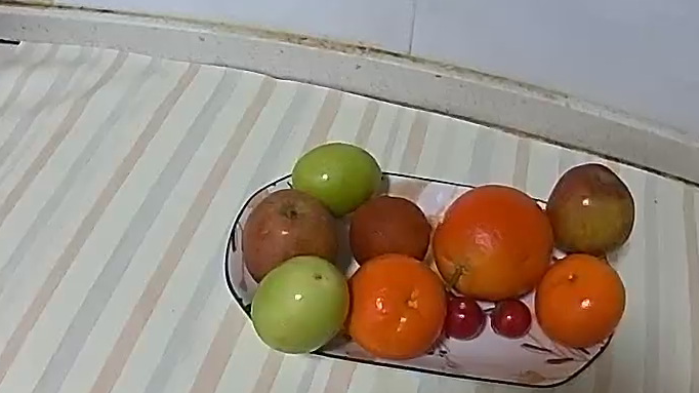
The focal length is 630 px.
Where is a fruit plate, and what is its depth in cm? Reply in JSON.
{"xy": [476, 365], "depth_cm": 39.0}
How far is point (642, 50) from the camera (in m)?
0.430
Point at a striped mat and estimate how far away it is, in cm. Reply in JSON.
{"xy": [55, 268], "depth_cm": 46.8}
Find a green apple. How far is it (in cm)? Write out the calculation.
Position in the image: (301, 306)
Edges: (250, 305), (348, 305)
Apparent size = 348 - 250 = 98 px
Actual size ≈ 5.7 cm
Depth = focal length * actual size / apparent size = 630 * 5.7 / 98 = 36.6 cm
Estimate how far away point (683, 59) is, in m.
0.418
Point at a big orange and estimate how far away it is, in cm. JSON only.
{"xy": [493, 242], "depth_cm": 37.8}
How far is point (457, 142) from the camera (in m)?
0.527
